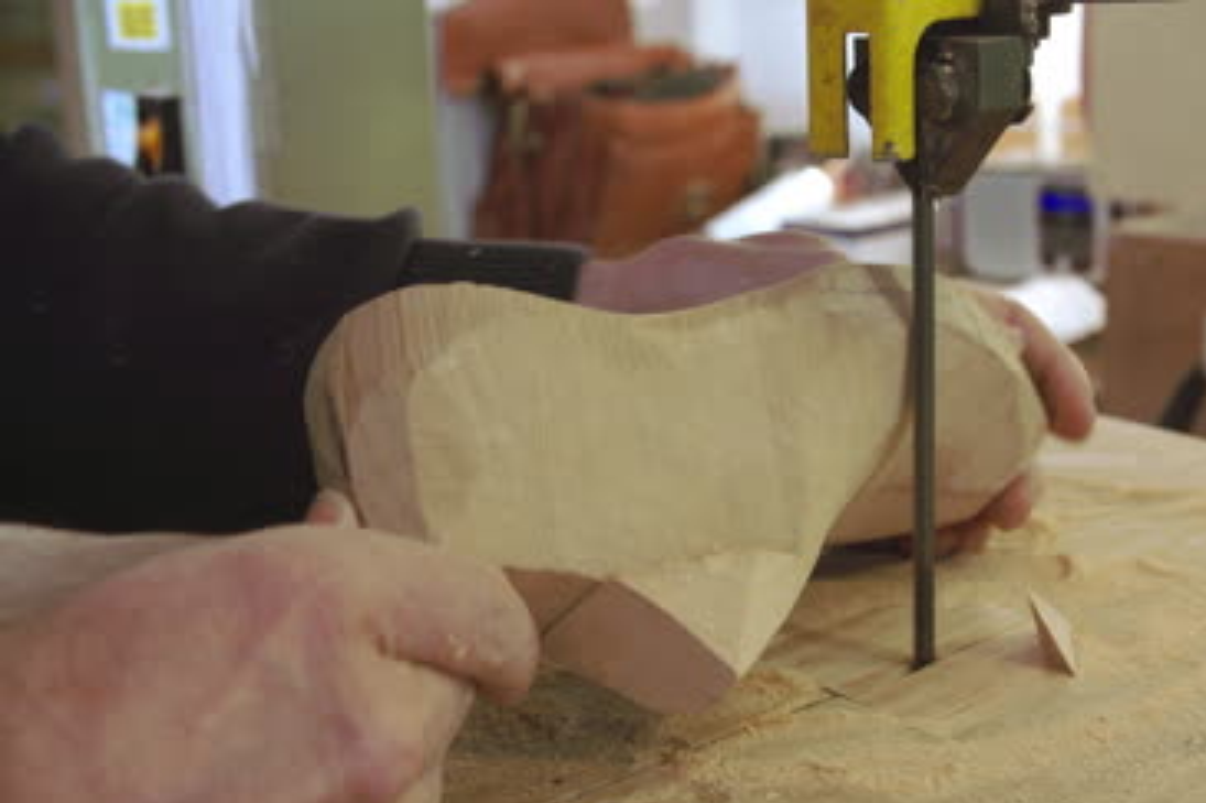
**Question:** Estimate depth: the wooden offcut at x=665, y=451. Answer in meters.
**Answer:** 0.70 m

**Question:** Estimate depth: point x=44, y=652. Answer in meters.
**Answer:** 0.57 m

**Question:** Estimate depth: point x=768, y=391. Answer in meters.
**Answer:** 0.73 m

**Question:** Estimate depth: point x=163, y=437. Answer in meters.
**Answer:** 0.81 m

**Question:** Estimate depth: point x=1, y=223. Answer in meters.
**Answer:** 0.86 m

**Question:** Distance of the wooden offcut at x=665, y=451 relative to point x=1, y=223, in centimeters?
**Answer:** 32 cm

